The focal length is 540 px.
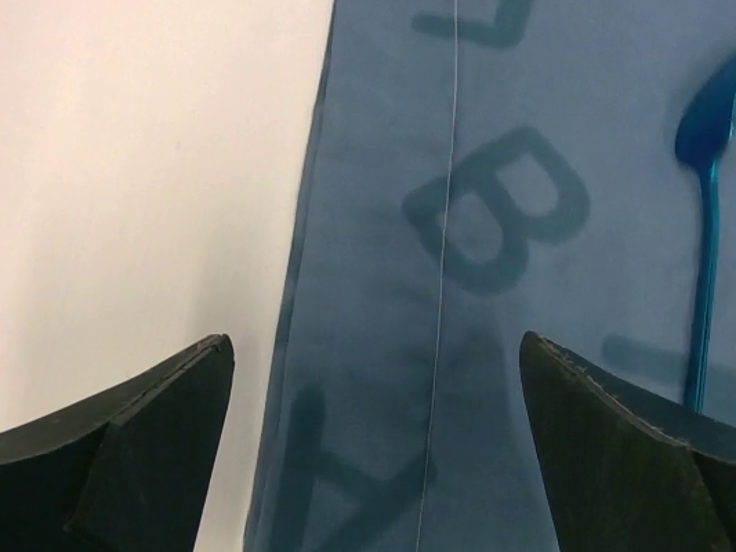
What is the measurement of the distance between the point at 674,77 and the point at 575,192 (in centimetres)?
5.7

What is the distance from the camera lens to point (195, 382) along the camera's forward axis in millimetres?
121

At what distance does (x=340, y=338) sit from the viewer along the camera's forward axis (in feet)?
0.562

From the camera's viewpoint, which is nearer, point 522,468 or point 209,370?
point 209,370

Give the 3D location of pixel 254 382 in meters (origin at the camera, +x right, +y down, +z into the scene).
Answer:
(-0.036, 0.034, 0.172)

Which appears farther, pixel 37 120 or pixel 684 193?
pixel 37 120

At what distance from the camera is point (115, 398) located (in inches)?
3.88

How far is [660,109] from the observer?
18.1 cm

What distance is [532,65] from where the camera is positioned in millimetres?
192

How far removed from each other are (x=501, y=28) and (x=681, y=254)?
10.3 centimetres

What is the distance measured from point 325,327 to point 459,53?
0.366 ft

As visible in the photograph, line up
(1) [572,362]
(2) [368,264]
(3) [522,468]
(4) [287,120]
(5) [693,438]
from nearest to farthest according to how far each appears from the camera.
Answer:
1. (5) [693,438]
2. (1) [572,362]
3. (3) [522,468]
4. (2) [368,264]
5. (4) [287,120]

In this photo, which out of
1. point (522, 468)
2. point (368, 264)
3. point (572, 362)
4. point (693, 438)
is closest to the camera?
point (693, 438)

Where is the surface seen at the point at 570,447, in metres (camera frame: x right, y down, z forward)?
(0.042, 0.036, 0.110)

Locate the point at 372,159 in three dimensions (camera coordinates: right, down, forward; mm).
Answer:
(1, -41, 188)

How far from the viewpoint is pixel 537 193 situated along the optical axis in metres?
0.178

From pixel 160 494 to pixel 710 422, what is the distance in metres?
0.098

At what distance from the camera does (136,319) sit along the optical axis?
18.3cm

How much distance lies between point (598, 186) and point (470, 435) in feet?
0.297

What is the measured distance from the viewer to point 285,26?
21.1cm

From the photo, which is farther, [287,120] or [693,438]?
[287,120]

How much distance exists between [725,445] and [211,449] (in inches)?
4.22

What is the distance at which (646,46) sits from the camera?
0.190 m
